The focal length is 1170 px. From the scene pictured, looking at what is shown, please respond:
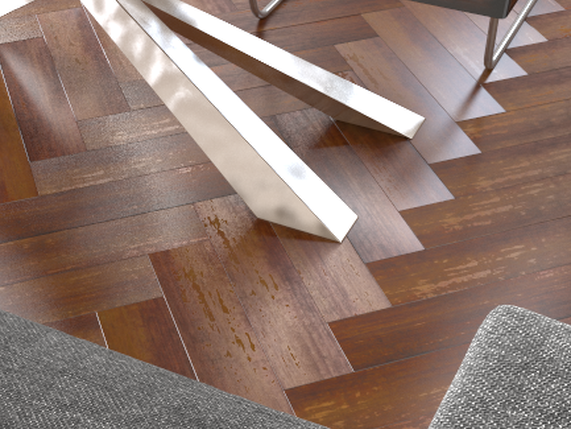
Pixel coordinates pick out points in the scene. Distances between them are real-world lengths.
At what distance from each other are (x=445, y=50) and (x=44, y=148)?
3.50 feet

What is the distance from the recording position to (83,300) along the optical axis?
2262 millimetres

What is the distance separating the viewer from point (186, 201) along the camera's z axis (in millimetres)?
2512

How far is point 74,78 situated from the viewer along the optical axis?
292 cm

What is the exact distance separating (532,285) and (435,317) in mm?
216

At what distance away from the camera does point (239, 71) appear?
2941mm

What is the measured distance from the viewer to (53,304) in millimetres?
2253

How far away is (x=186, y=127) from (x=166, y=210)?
0.19 m

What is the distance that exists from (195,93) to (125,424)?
3.72ft

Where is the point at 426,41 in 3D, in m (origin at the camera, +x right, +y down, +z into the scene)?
(0.37, -0.45, 3.07)

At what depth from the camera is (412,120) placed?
9.00 feet

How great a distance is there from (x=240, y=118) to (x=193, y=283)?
1.33ft

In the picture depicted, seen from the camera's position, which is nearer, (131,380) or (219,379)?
(131,380)

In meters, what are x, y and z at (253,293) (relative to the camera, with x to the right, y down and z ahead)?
(-0.06, 0.15, 2.28)

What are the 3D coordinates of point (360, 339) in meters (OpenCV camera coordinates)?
(0.14, 0.23, 2.18)

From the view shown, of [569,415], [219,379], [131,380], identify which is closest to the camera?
[569,415]

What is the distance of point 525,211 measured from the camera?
2486mm

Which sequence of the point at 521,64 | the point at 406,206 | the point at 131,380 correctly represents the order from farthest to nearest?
1. the point at 521,64
2. the point at 406,206
3. the point at 131,380

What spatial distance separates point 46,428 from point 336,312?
85cm

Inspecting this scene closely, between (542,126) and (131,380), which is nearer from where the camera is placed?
(131,380)

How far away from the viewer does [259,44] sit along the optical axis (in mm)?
2682

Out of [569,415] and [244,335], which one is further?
[244,335]

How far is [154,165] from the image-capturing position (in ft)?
8.58
